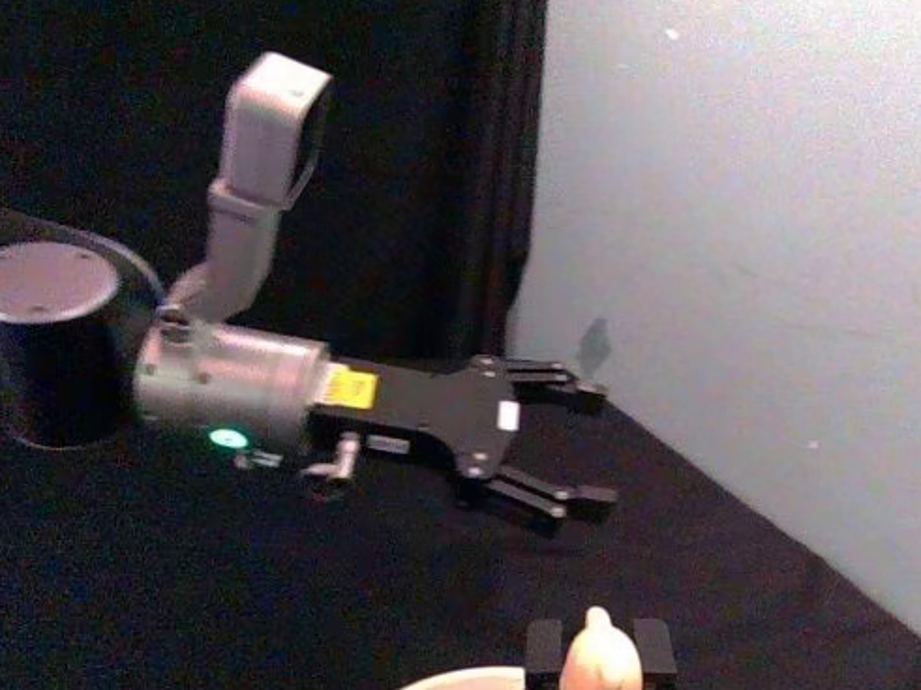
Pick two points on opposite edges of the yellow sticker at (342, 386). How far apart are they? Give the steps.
Real size ~ 2.3 cm
Endpoints: (326, 383), (374, 393)
Size in pixels = sqrt((374 - 326)**2 + (393 - 383)**2) = 49 px
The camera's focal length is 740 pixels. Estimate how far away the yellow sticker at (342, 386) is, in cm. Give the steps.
Depth = focal length * real size / size in pixels = 740 * 2.3 / 49 = 34.7 cm
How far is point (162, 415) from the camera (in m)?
0.332
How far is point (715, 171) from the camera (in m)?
0.650
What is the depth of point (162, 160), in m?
0.791
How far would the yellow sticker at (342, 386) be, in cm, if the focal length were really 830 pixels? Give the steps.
Depth = focal length * real size / size in pixels = 830 * 2.3 / 49 = 39.0 cm
